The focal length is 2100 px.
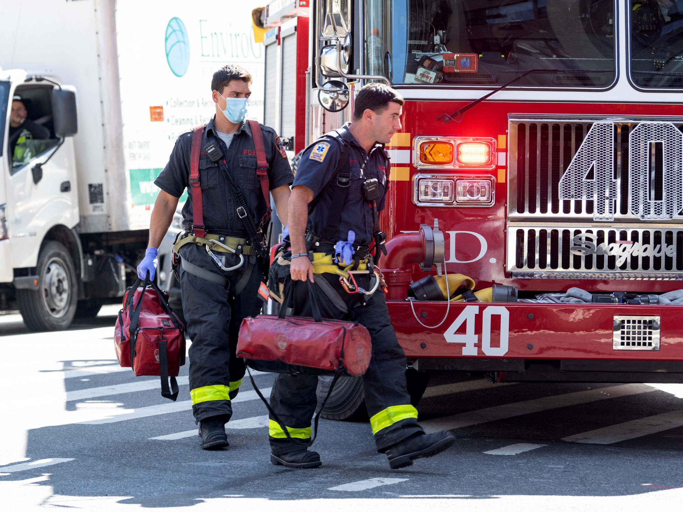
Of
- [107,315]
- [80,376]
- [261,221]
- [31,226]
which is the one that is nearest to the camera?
[261,221]

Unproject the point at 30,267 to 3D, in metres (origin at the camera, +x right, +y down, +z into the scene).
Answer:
(-3.47, 0.13, 23.43)

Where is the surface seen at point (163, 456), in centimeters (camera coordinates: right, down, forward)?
(-97, 109, 1143)

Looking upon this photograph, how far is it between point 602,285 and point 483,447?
3.78ft

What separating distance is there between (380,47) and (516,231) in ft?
4.33

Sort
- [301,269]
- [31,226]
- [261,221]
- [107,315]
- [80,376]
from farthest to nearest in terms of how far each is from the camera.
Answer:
[107,315] > [31,226] > [80,376] > [261,221] > [301,269]

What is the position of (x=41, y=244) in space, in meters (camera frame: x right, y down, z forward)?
(-3.39, -0.14, 23.71)

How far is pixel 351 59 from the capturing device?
1228 centimetres

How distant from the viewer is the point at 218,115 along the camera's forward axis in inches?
474

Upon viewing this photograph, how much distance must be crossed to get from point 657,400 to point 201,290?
503cm

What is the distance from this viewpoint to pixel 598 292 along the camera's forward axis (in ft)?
39.4

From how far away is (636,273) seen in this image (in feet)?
39.1

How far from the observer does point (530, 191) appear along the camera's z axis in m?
11.9

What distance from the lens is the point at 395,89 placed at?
11858 millimetres

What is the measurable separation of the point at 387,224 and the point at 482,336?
117cm

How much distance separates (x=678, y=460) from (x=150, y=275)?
3.17m

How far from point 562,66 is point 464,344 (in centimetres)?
199

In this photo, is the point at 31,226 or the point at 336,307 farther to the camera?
the point at 31,226

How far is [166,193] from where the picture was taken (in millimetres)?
12070

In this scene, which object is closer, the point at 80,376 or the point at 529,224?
the point at 529,224

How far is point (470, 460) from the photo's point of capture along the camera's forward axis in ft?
36.5

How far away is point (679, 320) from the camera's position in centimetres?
1090
